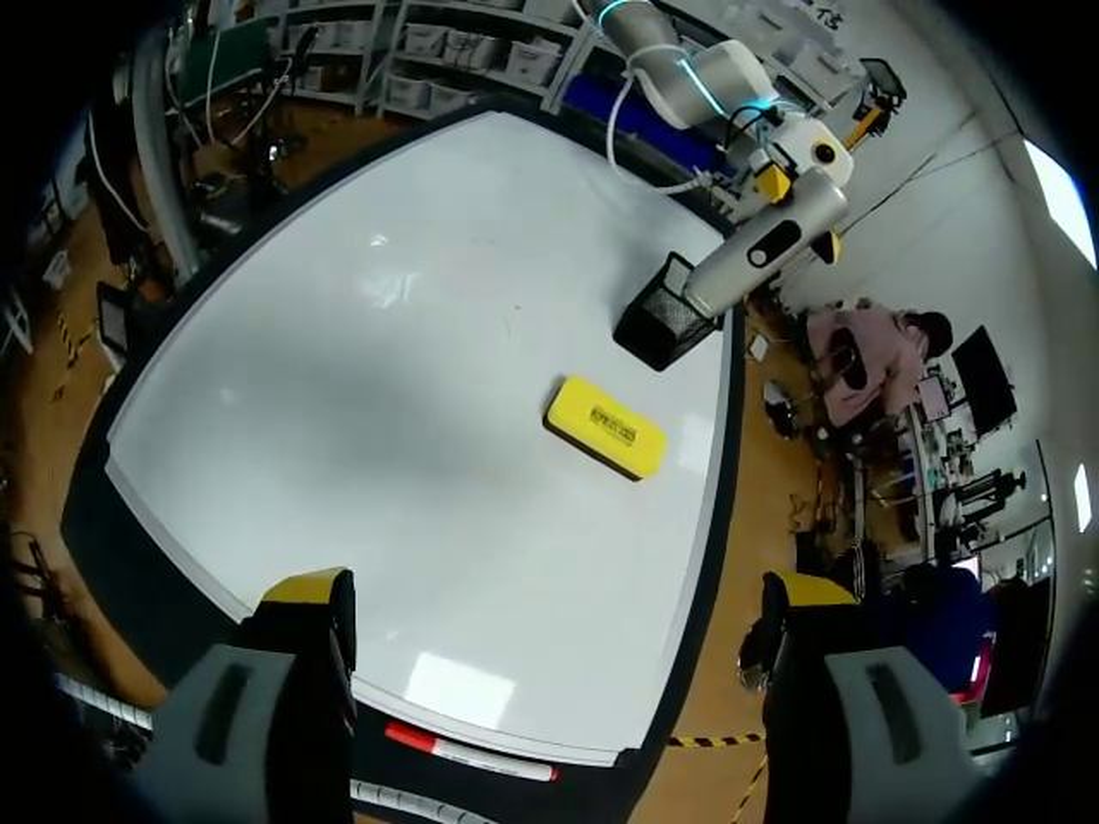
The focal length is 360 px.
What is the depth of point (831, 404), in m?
1.336
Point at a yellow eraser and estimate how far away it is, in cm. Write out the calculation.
Position in the image: (586, 416)
Edge pixels: (554, 396), (660, 463)
Size in pixels = √((660 - 554)² + (463 - 396)²) = 125 px
Physical size ≈ 11.3 cm
Depth = focal length · physical size / size in pixels = 360 · 11.3 / 125 = 32.5 cm
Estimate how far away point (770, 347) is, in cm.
205.5
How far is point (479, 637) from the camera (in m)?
0.228
